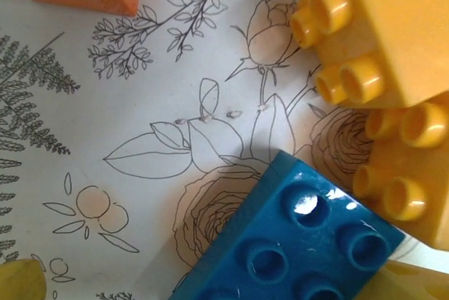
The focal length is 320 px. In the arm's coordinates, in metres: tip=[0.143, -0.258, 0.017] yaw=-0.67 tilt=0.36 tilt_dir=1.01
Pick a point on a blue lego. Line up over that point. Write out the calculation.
Blue lego: pixel (283, 278)
Going straight down, the gripper lands at: (193, 272)
Gap right in the image ≈ 0.022 m
Gap up in the image ≈ 0.006 m
Image right, in the arm's axes = (cos(yaw), sin(yaw)) = (cos(-0.67), sin(-0.67)) = (0.784, -0.621)
Image up, in the arm's axes = (-sin(yaw), cos(yaw)) = (0.621, 0.784)
Move = gap right × image right + gap up × image up = 0.022 × (0.784, -0.621) + 0.006 × (0.621, 0.784) = (0.021, -0.009) m
New position = tip + move = (0.143, -0.258) + (0.021, -0.009) = (0.164, -0.267) m
Length of the move = √(0.021² + (-0.009)²) = 0.023 m
Already lined up (within 0.02 m)? 0.023 ≥ 0.02, so no
